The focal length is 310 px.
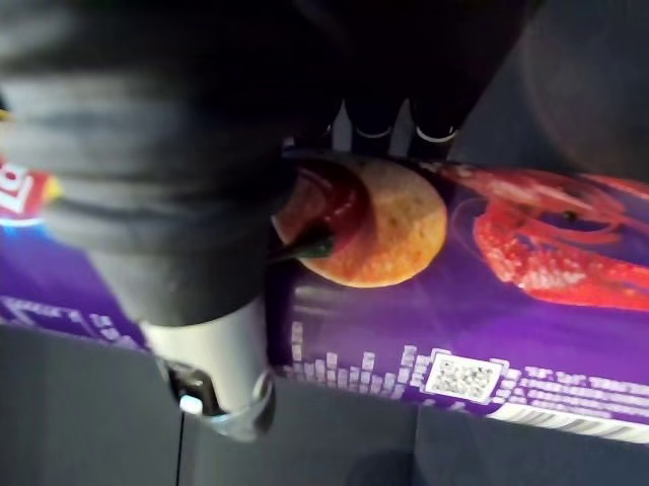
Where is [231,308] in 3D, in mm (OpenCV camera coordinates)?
(-17, 11, 63)

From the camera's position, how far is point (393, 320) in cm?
7.5

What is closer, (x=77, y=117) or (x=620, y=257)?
(x=77, y=117)

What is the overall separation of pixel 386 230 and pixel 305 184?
0.024m

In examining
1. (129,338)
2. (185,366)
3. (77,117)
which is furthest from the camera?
(129,338)

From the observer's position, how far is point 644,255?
0.072 m

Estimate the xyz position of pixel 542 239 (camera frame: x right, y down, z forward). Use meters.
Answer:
(0.055, -0.004, 0.074)

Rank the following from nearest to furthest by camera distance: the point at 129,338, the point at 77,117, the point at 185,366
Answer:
the point at 77,117 → the point at 185,366 → the point at 129,338

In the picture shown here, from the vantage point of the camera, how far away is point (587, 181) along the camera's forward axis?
85 mm

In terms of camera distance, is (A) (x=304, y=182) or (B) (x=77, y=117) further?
(A) (x=304, y=182)

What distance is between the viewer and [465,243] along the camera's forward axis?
76mm

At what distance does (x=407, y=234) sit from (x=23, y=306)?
106mm

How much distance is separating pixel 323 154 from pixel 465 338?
62 mm

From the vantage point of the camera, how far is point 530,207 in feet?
0.257

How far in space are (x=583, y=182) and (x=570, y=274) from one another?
33mm

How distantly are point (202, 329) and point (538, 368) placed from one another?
79 mm

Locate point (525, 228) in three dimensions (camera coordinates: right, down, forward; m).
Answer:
(0.052, -0.007, 0.075)

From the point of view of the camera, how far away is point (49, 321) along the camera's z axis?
87 millimetres

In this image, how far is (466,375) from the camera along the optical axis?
7.8 cm

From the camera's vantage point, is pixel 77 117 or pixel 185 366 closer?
pixel 77 117

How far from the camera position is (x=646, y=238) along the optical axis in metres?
0.074

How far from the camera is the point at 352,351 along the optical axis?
78 millimetres
